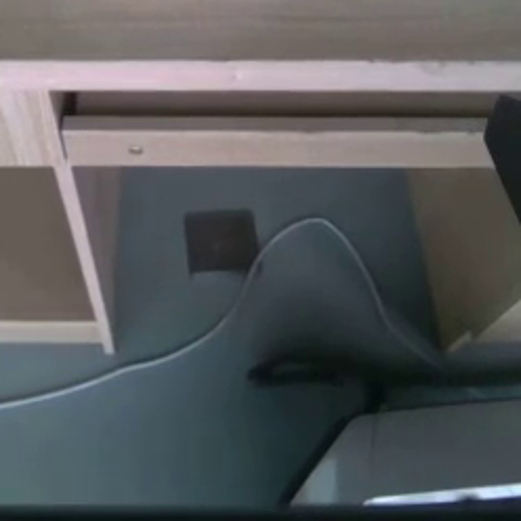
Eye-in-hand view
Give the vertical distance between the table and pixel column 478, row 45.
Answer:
It's 0.0 centimetres up.
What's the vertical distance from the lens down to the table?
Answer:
The camera is at 32.0 centimetres.
